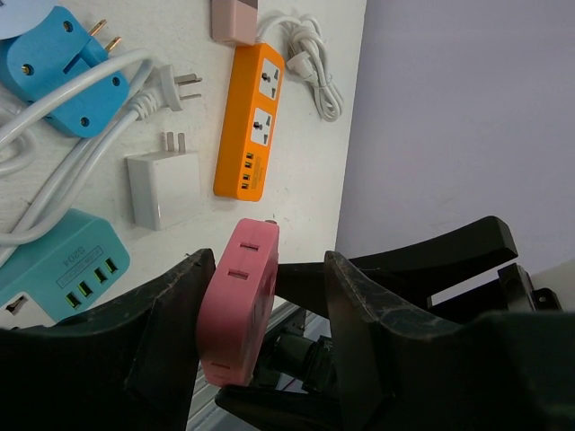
Please verify whether the lens is less than 77 cm from the orange power strip located at (252, 121). yes
Guess how far the white counter located at (305, 162) is from the lens. Roughly is fine. Reply in plain English. The camera sees the white counter located at (305, 162) at a depth of 55 cm.
Distance of the white counter located at (305, 162) relative to the orange power strip located at (252, 121)? Roughly is fine. Reply in plain English. The distance of the orange power strip located at (252, 121) from the white counter located at (305, 162) is about 21 cm.
What's the depth to the teal charger located at (67, 265)? Roughly is fine. Reply in plain English. The teal charger located at (67, 265) lies at roughly 21 cm from the camera.
What's the depth of pixel (194, 325) in this frame? Roughly is fine. Reply in plain English. Pixel (194, 325) appears at a camera distance of 11 cm.
